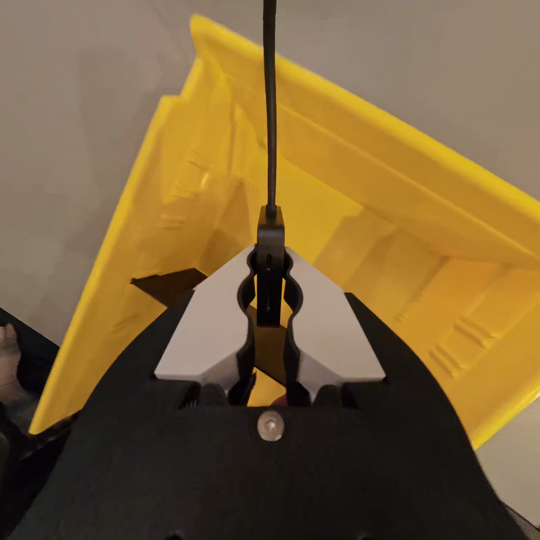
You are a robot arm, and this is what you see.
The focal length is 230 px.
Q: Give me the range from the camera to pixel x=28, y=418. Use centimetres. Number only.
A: 35.6
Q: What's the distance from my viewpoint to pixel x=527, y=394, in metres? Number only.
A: 0.097
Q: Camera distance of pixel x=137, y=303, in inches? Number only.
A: 7.1
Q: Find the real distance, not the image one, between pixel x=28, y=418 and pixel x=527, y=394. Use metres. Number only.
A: 0.582
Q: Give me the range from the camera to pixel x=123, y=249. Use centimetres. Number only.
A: 13.4
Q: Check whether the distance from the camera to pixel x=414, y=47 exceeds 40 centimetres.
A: No
